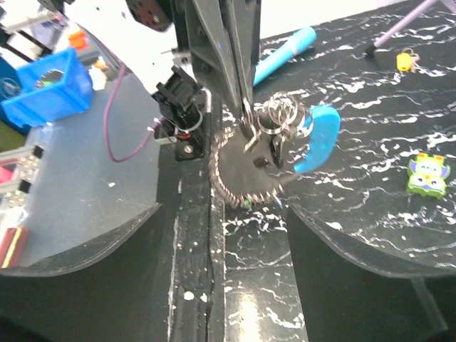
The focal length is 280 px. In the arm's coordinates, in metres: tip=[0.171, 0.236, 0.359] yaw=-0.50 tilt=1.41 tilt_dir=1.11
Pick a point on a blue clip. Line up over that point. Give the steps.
Blue clip: pixel (326, 117)
Spot straight below the gripper: (285, 296)
Offset right in the picture ≈ 0.070 m
Offset up in the picture ≈ 0.093 m
Picture right, in the arm's axes = (cos(yaw), sin(yaw)) = (cos(-0.50), sin(-0.50)) = (0.878, -0.479)
Picture up, in the arm's axes = (-sin(yaw), cos(yaw)) = (0.479, 0.878)
Move = offset right × picture right + offset up × picture up = 0.070 × (0.878, -0.479) + 0.093 × (0.479, 0.878) = (0.106, 0.048) m
Target = tip + move = (0.171, 0.236) + (0.106, 0.048) = (0.277, 0.284) m
Distance to move = √(0.106² + 0.048²) = 0.116 m
Lined up before the move (within 0.02 m)? 0.116 ≥ 0.02, so no
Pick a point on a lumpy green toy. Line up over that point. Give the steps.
Lumpy green toy: pixel (428, 171)
Spot straight below the gripper: (285, 296)
Offset right in the picture ≈ 0.248 m
Offset up in the picture ≈ 0.173 m
Picture right, in the arm's axes = (cos(yaw), sin(yaw)) = (cos(-0.50), sin(-0.50)) = (0.878, -0.479)
Picture up, in the arm's axes = (-sin(yaw), cos(yaw)) = (0.479, 0.878)
Move = offset right × picture right + offset up × picture up = 0.248 × (0.878, -0.479) + 0.173 × (0.479, 0.878) = (0.301, 0.033) m
Target = tip + move = (0.171, 0.236) + (0.301, 0.033) = (0.472, 0.269) m
Distance to move = √(0.301² + 0.033²) = 0.303 m
Lined up before the move (within 0.02 m)? 0.303 ≥ 0.02, so no
